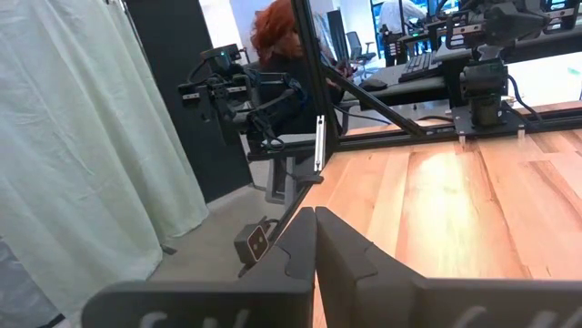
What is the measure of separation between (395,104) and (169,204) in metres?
1.97

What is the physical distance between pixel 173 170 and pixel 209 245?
0.68m

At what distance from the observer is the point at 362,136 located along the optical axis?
81.9 cm

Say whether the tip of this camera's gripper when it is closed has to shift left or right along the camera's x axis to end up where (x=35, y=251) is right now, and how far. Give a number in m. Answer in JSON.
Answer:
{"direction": "left", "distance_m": 1.412}

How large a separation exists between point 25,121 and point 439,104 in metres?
2.06

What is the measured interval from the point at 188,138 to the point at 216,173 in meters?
0.45

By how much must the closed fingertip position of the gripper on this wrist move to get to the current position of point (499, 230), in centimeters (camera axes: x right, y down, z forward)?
(27.5, 6.9, 28.5)

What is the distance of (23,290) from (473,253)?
2214mm

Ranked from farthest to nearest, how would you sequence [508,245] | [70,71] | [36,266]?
[70,71] → [36,266] → [508,245]

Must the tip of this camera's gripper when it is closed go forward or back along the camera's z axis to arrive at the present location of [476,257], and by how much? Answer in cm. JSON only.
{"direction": "forward", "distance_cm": 25.4}

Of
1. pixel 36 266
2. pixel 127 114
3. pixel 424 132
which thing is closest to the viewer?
pixel 424 132

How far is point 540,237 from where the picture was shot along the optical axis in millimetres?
366

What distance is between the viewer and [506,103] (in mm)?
683

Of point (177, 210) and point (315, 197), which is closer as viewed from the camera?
point (315, 197)

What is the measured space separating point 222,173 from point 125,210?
1065 mm

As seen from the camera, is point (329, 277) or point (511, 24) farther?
point (511, 24)

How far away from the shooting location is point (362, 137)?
0.82m

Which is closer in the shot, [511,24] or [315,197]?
[511,24]

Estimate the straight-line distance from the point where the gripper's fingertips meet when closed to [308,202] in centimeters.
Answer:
50.0

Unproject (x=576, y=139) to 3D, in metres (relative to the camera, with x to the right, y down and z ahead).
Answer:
(0.537, -0.048, 0.543)

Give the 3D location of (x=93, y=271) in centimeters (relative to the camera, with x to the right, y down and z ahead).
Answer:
(-123.2, 67.2, 184.9)

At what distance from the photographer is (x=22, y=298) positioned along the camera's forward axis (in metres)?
1.64

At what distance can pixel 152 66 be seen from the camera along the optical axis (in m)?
2.44

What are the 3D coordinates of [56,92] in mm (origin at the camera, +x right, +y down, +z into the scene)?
(-1369, -433, 1730)

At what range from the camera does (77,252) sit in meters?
1.78

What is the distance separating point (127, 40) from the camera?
7.165ft

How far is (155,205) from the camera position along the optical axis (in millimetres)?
2330
